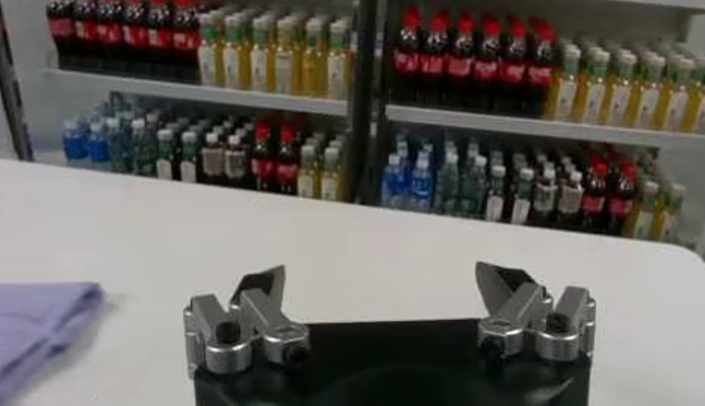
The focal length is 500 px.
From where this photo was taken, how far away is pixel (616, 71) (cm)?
125.6 centimetres
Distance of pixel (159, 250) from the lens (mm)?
513 millimetres
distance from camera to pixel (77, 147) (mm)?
1577 millimetres
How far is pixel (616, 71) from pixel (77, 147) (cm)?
155.9 centimetres
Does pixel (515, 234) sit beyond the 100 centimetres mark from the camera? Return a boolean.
false
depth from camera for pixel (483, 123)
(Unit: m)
1.320 metres
